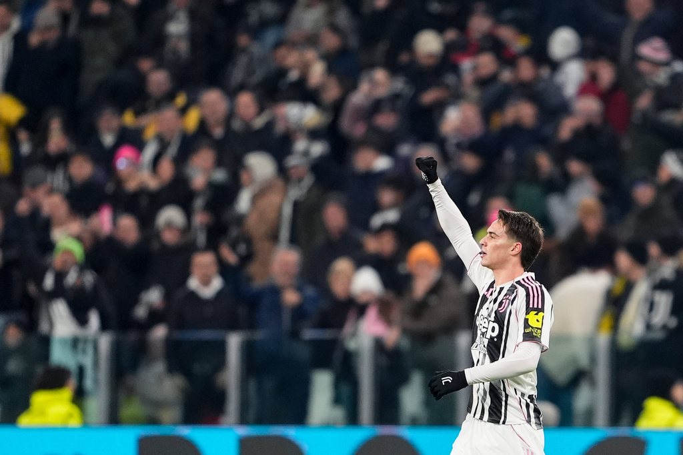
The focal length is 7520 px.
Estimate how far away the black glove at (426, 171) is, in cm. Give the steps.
Edges: (428, 156), (428, 184)
True size ≈ 11.8 cm
Apparent size = 184 - 156 = 28 px
Depth = focal length · true size / apparent size = 7520 · 11.8 / 28 = 3169.1 cm
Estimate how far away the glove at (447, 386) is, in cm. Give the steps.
Edges: (429, 389), (465, 373)
True size ≈ 16.2 cm
Apparent size = √((465 - 429)² + (389 - 373)²) = 39 px
Depth = focal length · true size / apparent size = 7520 · 16.2 / 39 = 3123.7 cm
